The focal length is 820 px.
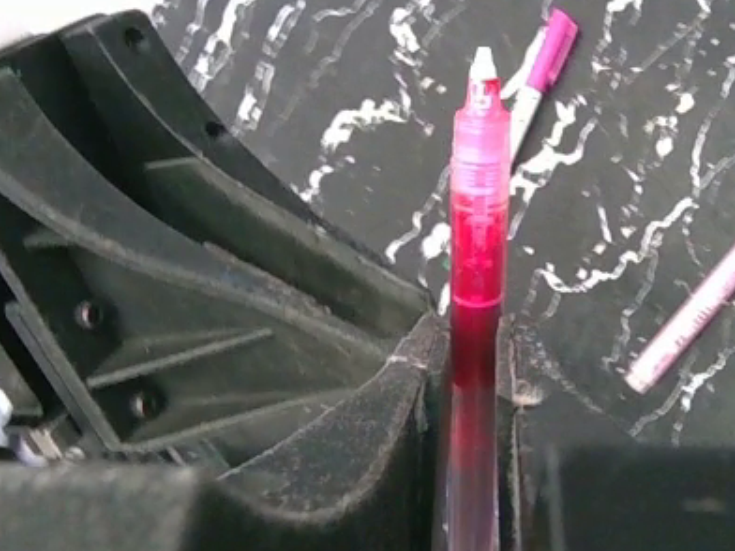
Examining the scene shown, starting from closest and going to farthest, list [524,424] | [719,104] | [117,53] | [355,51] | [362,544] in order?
1. [362,544]
2. [524,424]
3. [117,53]
4. [719,104]
5. [355,51]

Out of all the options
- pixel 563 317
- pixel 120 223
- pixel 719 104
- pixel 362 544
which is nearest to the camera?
pixel 362 544

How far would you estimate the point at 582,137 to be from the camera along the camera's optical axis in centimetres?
38.1

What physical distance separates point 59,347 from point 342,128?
0.999 ft

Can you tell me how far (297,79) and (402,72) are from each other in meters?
0.087

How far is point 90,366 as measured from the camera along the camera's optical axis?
21.6cm

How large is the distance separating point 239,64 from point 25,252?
388 millimetres

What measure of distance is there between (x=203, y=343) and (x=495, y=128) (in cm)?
11.5

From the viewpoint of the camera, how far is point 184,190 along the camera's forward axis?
0.232 metres

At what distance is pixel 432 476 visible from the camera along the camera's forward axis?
114 millimetres

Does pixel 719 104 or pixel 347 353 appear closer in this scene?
pixel 347 353

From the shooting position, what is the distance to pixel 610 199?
366 mm

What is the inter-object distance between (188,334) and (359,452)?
139 millimetres

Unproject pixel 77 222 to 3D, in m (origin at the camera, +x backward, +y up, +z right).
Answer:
(-0.198, 0.012, -0.064)

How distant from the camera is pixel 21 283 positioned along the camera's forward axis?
0.675 ft

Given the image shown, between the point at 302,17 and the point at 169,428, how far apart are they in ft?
1.217

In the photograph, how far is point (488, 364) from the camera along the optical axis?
5.77 inches

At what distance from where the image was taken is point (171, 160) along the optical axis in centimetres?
23.1

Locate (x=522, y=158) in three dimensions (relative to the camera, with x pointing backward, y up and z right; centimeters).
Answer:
(-40.2, 5.9, 7.8)

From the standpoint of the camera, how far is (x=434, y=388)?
0.117 m

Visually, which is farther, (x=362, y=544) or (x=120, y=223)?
(x=120, y=223)

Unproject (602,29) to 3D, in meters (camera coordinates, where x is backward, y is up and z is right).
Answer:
(-0.383, 0.122, 0.115)

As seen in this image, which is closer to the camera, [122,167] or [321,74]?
[122,167]
